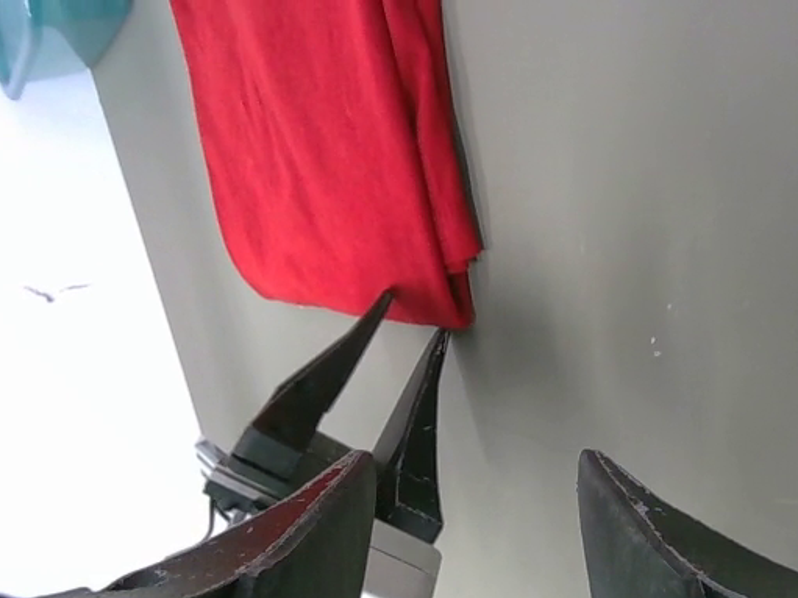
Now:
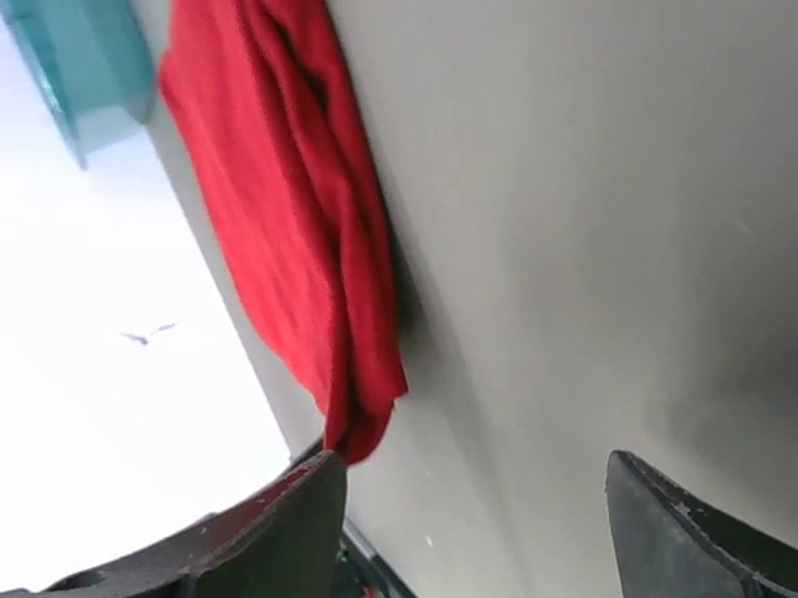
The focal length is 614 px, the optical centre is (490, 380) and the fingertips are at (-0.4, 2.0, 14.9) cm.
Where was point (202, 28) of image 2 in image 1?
out of view
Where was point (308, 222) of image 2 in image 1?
[386, 85]
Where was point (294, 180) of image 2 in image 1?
[376, 38]
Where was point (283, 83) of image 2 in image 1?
out of view
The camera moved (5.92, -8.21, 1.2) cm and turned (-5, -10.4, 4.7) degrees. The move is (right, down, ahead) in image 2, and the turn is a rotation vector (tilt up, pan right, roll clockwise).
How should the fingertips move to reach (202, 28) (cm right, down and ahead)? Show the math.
Same point in image 1: out of view, so can't triangulate
Depth by eye: about 25.9 cm
Right of the camera: about -12.3 cm
Down from the camera: about -15.0 cm
From the fingertips = (right, down, depth) - fingertips = (-12.3, -15.0, 25.9) - (-0.4, 2.0, 14.9) = (-11.9, -17.0, 11.0) cm
Between the fingers? no
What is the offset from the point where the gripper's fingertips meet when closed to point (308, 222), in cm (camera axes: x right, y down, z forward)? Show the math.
Same point in image 1: (386, 85)
Lens distortion: small
Without the rotation = (386, 85) rotated by (5, 10.4, -4.7) degrees = (470, 27)
Parallax in y = 27 - 222 = -195 px
Pixels from centre = 27 - 380 = -353 px
Depth = (focal length * move down - pixels from centre * move ahead) / parallax = (614 * (-8.21) - (-353) * 1.2) / (-195) = (-5040.94 - (-423.6)) / (-195) = -4617.34 / (-195) = 23.7 cm
Right of the camera = (x - centre x) * depth / focal length = (308 - 490) * 23.7 / 614 = -7.0 cm
Down from the camera = (y - centre y) * depth / focal length = (222 - 380) * 23.7 / 614 = -6.1 cm
From the fingertips = (right, down, depth) - fingertips = (-7.0, -6.1, 23.7) - (-0.4, 2.0, 14.9) = (-6.6, -8.1, 8.8) cm
Between the fingers? no
